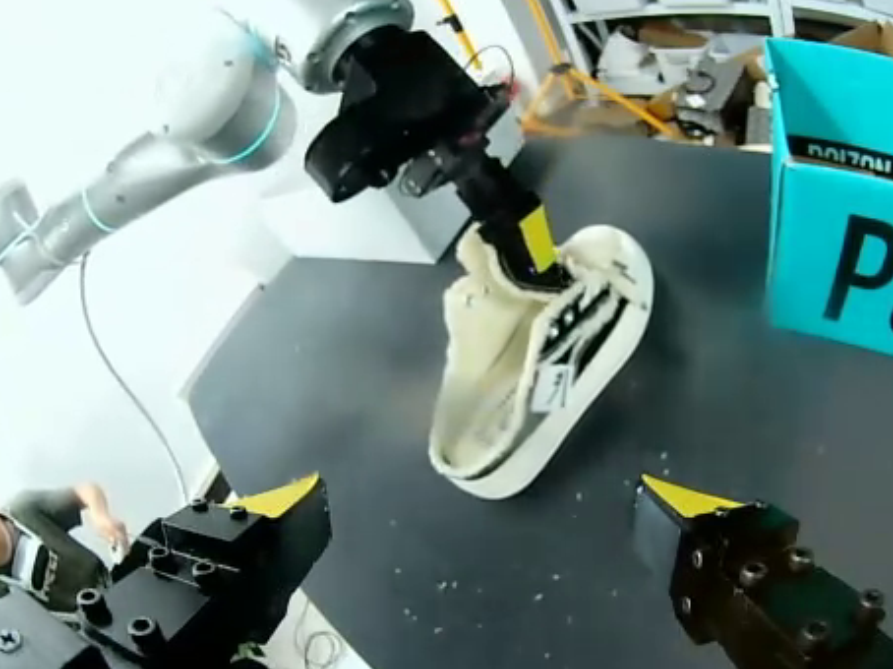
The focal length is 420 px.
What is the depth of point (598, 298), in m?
0.297
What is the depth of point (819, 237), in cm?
19.7
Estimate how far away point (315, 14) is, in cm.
18.0
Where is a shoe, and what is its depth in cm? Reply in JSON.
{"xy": [532, 364], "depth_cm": 26.0}
